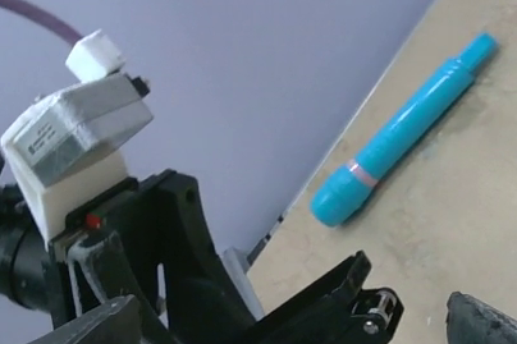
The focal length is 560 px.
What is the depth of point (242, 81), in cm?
66.2
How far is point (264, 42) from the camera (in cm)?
64.9
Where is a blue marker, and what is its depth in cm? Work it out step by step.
Location: (342, 195)
Endpoints: (318, 219), (496, 41)
Span in the image = √((496 - 318)² + (219 - 41)²) = 252 px
Actual span ≈ 23.4 cm
Depth = focal length × actual span / span in the image = 560 × 23.4 / 252 = 52.0 cm
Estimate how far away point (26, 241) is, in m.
0.275
